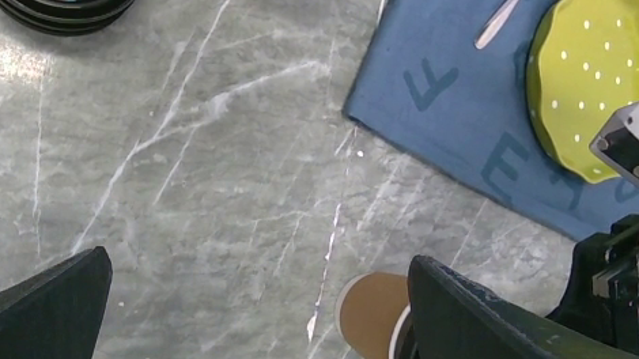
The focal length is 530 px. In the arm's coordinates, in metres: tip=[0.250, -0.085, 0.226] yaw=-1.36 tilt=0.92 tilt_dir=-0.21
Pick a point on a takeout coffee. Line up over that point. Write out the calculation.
Takeout coffee: pixel (374, 322)
Spot straight below the gripper: (113, 207)
Offset right in the picture ≈ 0.162 m
Offset up in the picture ≈ -0.079 m
Picture right, in the arm's axes = (cos(yaw), sin(yaw)) = (cos(-1.36), sin(-1.36)) = (0.209, -0.978)
Picture up, in the arm's axes = (-sin(yaw), cos(yaw)) = (0.978, 0.209)
Move = offset right × picture right + offset up × picture up = 0.162 × (0.209, -0.978) + (-0.079) × (0.978, 0.209) = (-0.043, -0.175) m
Goal = tip + move = (0.250, -0.085) + (-0.043, -0.175) = (0.207, -0.260) m
Distance to move = √((-0.043)² + (-0.175)²) = 0.180 m
Lined up to begin with (within 0.02 m)? 0.180 ≥ 0.02, so no
